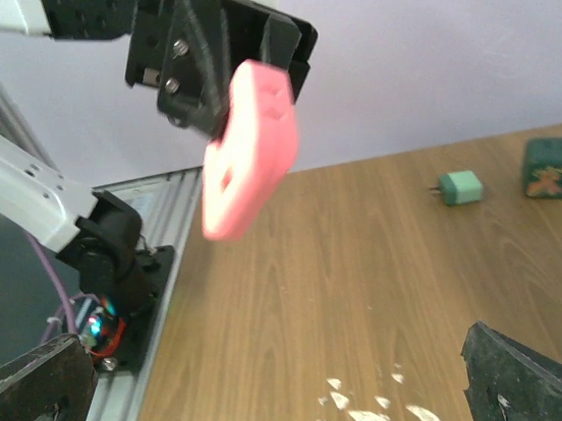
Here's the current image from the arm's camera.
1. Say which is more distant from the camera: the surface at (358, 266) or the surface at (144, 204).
The surface at (144, 204).
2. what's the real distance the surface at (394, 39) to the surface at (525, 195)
28.7 centimeters.
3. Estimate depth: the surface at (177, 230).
62.0 centimeters.
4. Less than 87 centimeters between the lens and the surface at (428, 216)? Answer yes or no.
Yes.
